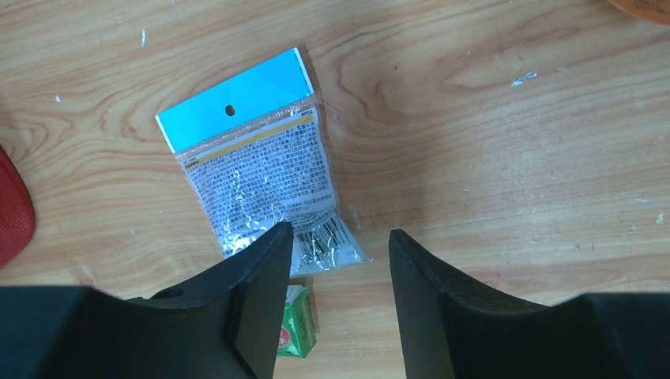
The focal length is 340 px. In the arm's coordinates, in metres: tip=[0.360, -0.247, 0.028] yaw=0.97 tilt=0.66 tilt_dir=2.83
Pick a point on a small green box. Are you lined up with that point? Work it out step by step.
Small green box: at (296, 335)
Going straight down, the gripper lands at: (343, 229)
Gap right in the image ≈ -0.020 m
Gap up in the image ≈ -0.052 m
Image right, in the arm's axes = (cos(yaw), sin(yaw)) = (cos(0.97), sin(0.97)) = (0.565, 0.825)
Image up, in the arm's axes = (-sin(yaw), cos(yaw)) = (-0.825, 0.565)
Move = gap right × image right + gap up × image up = -0.020 × (0.565, 0.825) + (-0.052) × (-0.825, 0.565) = (0.032, -0.046) m
New position = tip + move = (0.360, -0.247) + (0.032, -0.046) = (0.392, -0.293) m
Distance to move = √(0.032² + (-0.046)²) = 0.056 m
Lined up (within 0.02 m)? 0.056 ≥ 0.02, so no
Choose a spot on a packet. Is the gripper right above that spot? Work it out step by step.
Packet: at (242, 130)
Going straight down, the gripper lands at: (343, 229)
Gap right in the image ≈ -0.047 m
Gap up in the image ≈ 0.043 m
Image right, in the arm's axes = (cos(yaw), sin(yaw)) = (cos(0.97), sin(0.97)) = (0.565, 0.825)
Image up, in the arm's axes = (-sin(yaw), cos(yaw)) = (-0.825, 0.565)
Move = gap right × image right + gap up × image up = -0.047 × (0.565, 0.825) + 0.043 × (-0.825, 0.565) = (-0.062, -0.014) m
New position = tip + move = (0.360, -0.247) + (-0.062, -0.014) = (0.298, -0.261) m
Distance to move = √((-0.062)² + (-0.014)²) = 0.064 m
Lined up (within 0.02 m)? 0.064 ≥ 0.02, so no
